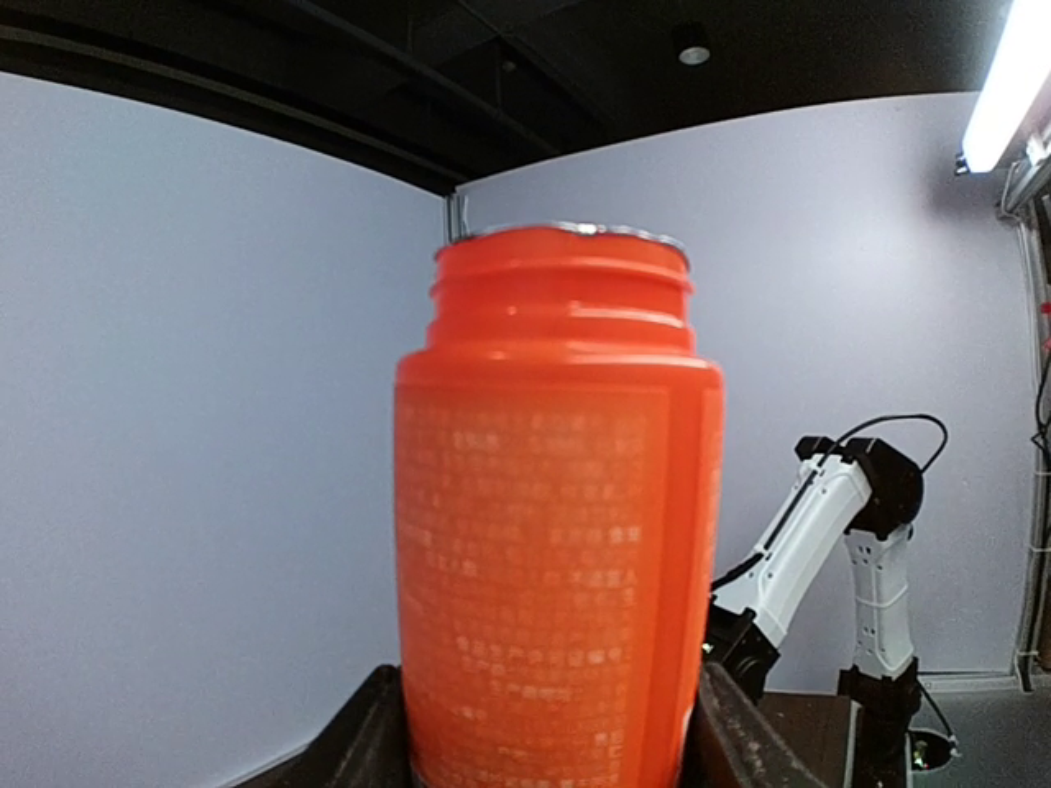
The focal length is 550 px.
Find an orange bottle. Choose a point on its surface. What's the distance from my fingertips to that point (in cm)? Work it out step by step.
Where the fingertips would meet: at (545, 698), depth ≈ 9.3 cm
Orange bottle: at (560, 409), depth ≈ 6.3 cm
Forward = object depth - fingertip depth = 6.3 - 9.3 = -3.0 cm
Right of the fingertips ≈ 0.1 cm
Down from the fingertips ≈ -5.3 cm
Total distance = sqrt(forward^2 + right^2 + down^2) = sqrt((-3.0)^2 + 0.1^2 + (-5.3)^2) = 6.1 cm
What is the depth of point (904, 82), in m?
2.33
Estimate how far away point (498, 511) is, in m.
0.07
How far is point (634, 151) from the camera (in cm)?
91.7
